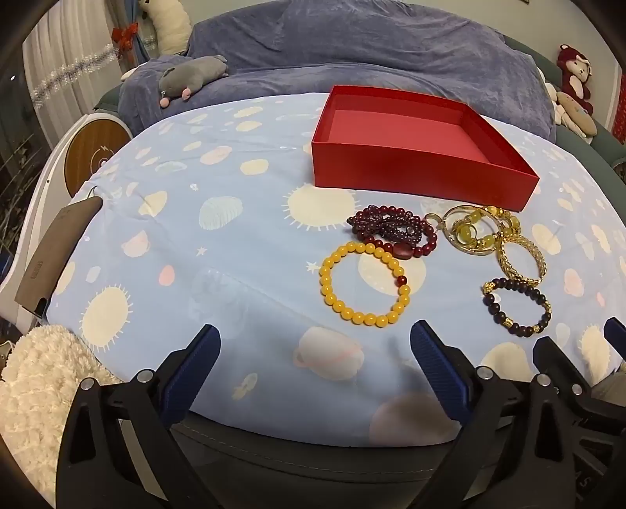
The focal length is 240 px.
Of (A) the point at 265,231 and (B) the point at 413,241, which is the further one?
(A) the point at 265,231

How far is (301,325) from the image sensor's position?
14.3 cm

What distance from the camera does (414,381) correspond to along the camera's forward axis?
0.378ft

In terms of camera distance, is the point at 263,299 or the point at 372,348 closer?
the point at 372,348

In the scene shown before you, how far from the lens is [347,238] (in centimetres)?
18.6

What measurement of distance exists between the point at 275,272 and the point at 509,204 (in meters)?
0.249

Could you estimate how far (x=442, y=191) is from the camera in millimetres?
203

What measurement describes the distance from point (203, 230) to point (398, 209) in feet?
0.572

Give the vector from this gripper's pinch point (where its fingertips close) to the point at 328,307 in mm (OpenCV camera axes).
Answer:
(10, -1, 21)

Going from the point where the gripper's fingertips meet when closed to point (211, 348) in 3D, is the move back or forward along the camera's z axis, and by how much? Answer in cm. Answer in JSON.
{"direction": "back", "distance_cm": 2.8}

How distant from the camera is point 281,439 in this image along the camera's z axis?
4.05 inches

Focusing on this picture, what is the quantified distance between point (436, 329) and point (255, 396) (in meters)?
0.118

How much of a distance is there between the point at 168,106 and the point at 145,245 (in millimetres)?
1082

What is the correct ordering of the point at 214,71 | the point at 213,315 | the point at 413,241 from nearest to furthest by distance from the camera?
1. the point at 213,315
2. the point at 413,241
3. the point at 214,71

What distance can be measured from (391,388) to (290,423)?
59mm

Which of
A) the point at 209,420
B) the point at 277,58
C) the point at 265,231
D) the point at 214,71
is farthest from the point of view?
the point at 277,58

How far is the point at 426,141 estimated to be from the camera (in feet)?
0.945

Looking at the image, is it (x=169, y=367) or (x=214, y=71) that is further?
(x=214, y=71)

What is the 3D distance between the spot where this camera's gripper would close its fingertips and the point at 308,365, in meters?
0.029

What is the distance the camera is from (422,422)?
0.099m

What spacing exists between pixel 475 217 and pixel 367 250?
118 millimetres

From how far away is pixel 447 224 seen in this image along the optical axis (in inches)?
7.50

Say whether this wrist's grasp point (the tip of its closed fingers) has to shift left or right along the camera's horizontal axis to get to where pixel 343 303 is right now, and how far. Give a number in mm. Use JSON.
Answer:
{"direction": "right", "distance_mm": 19}

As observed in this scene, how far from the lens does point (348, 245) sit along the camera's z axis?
17.6 centimetres

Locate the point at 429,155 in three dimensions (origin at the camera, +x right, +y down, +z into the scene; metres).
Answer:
(0.099, -0.085, 0.177)

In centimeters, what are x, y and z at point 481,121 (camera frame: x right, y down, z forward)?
(25.8, -20.4, 26.1)

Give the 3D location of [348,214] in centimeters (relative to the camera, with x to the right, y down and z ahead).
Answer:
(3.0, -3.4, 20.3)
